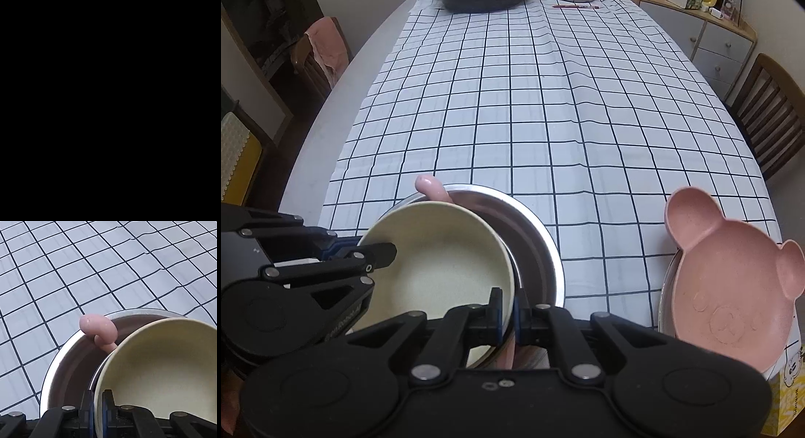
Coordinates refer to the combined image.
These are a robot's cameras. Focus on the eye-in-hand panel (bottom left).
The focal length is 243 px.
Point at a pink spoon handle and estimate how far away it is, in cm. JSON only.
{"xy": [98, 326], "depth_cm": 19.9}
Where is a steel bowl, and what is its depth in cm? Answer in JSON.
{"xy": [67, 361], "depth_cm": 20.8}
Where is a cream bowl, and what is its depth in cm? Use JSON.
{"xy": [168, 377], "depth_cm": 18.2}
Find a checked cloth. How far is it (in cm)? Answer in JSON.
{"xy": [67, 235], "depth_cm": 36.9}
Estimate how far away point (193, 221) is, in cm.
38.8
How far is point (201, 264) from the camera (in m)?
0.34
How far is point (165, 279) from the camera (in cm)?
32.1
